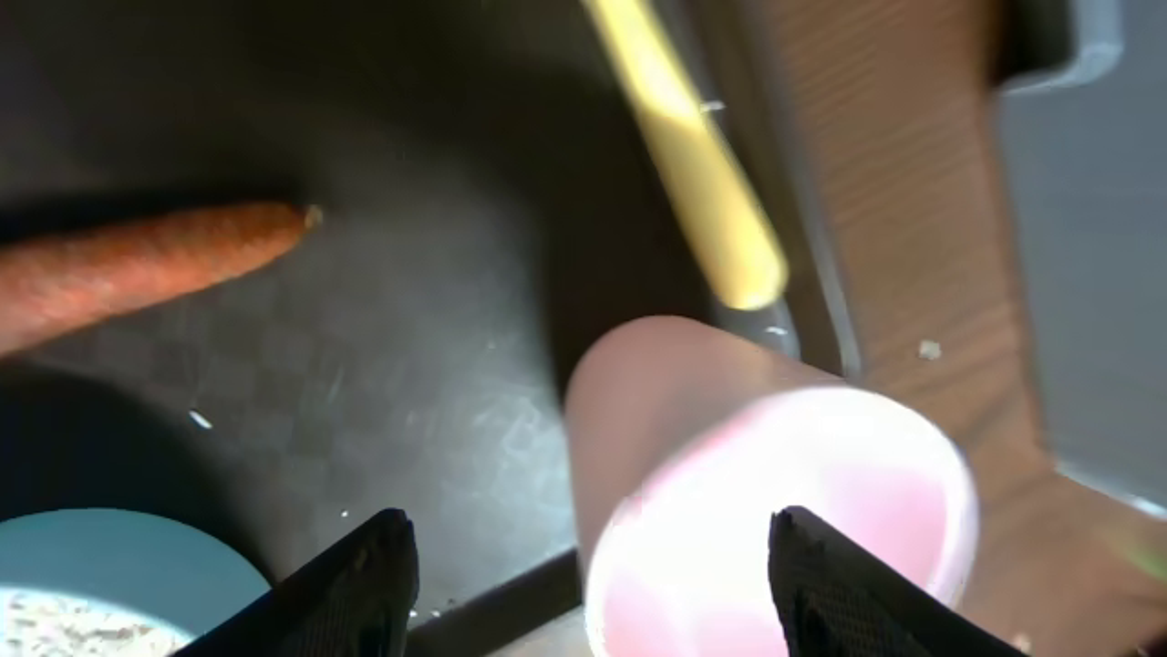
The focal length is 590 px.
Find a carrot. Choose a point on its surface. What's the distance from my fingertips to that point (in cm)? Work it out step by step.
Where the fingertips would meet: pixel (581, 539), depth ≈ 9.5 cm
Carrot: pixel (82, 276), depth ≈ 13.4 cm
Ahead = object depth - fingertip depth = 13.4 - 9.5 = 3.9 cm
Right of the fingertips ≈ -11.4 cm
Down from the fingertips ≈ -4.6 cm
Straight-line distance = sqrt(ahead^2 + right^2 + down^2) = sqrt(3.9^2 + (-11.4)^2 + (-4.6)^2) = 12.9 cm
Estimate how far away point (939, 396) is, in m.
0.215
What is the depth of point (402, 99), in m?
0.150
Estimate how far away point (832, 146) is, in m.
0.179
